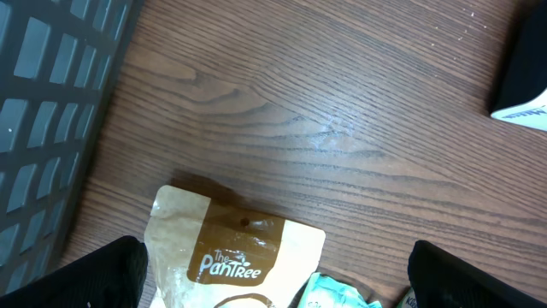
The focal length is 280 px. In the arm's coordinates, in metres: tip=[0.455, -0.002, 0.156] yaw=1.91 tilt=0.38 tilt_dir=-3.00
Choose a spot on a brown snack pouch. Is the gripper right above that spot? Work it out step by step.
Brown snack pouch: at (234, 255)
Spot straight below the gripper: (259, 177)
Error right in the image ≈ -0.021 m
Error up in the image ≈ -0.059 m
Image right, in the arm's axes = (cos(yaw), sin(yaw)) = (cos(1.91), sin(1.91)) = (-0.333, 0.943)
Image up, in the arm's axes = (-sin(yaw), cos(yaw)) = (-0.943, -0.333)
Move = error right · image right + error up · image up = -0.021 · (-0.333, 0.943) + (-0.059) · (-0.943, -0.333) = (0.063, 0.000) m
Goal = tip + move = (0.455, -0.002) + (0.063, 0.000) = (0.518, -0.002) m
Length of the move = √(0.063² + 0.000²) = 0.063 m
Lined up (within 0.02 m)? 0.063 ≥ 0.02, so no
